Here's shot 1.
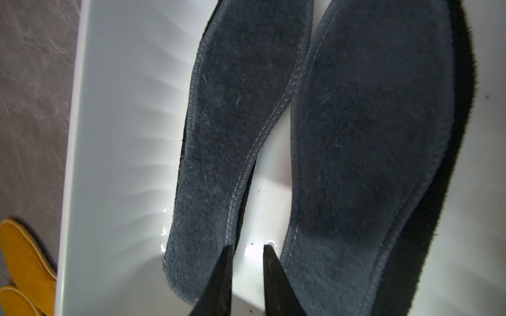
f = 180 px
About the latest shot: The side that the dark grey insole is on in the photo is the right.
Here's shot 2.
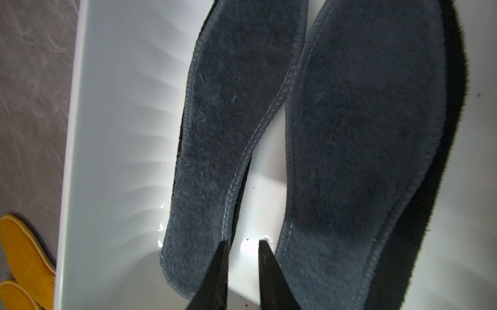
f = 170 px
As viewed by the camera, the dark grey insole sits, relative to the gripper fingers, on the right.
